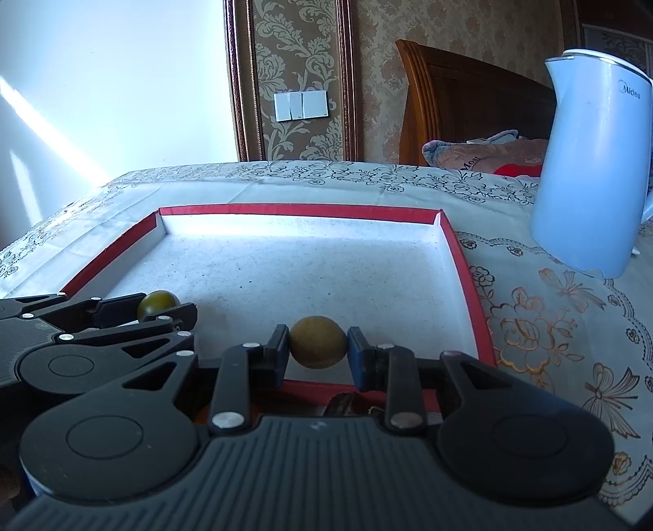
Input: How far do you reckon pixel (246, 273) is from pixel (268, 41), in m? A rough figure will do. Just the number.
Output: 0.80
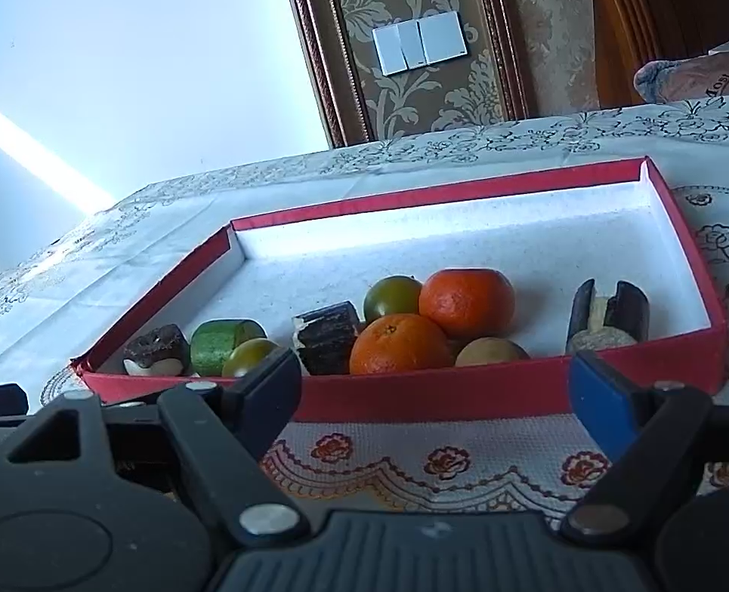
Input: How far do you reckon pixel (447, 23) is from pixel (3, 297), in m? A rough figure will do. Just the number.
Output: 0.87
